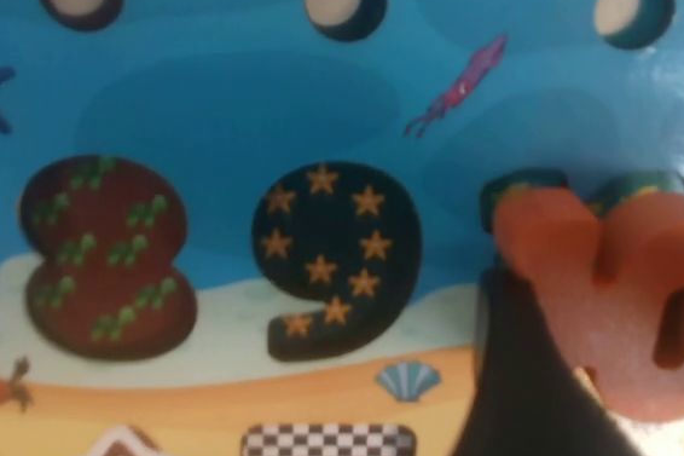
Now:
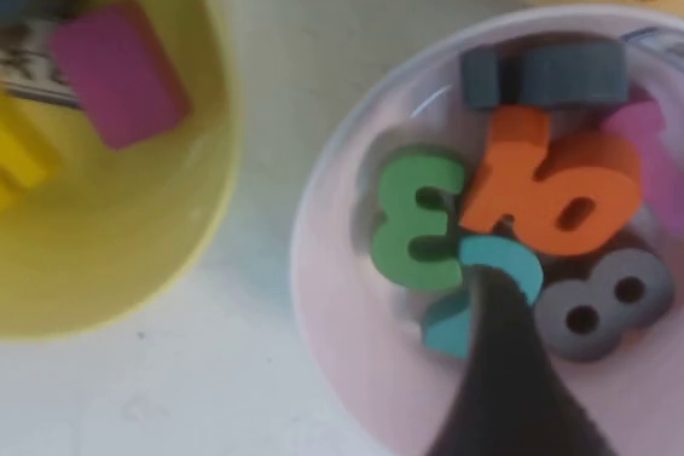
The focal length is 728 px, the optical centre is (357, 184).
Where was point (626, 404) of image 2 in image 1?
out of view
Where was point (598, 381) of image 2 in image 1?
out of view
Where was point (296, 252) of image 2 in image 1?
out of view
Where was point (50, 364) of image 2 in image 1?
out of view
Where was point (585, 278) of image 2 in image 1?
out of view
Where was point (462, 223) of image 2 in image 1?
out of view
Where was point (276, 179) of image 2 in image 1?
out of view
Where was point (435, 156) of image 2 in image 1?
out of view
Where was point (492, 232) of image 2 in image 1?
out of view
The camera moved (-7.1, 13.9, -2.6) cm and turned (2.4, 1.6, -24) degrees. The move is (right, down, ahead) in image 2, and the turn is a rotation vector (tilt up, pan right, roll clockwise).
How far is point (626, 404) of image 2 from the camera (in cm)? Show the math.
Same point in image 1: out of view, so can't triangulate
Depth by eye ≈ 20.0 cm
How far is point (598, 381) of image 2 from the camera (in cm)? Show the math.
Same point in image 1: out of view, so can't triangulate
Depth by eye ≈ 20.8 cm
